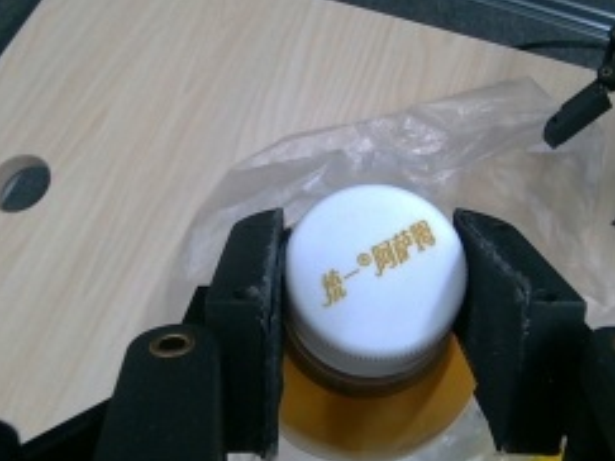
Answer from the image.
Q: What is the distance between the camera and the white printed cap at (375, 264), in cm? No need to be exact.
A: About 9 cm.
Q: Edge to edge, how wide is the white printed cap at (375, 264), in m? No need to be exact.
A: About 0.03 m across.
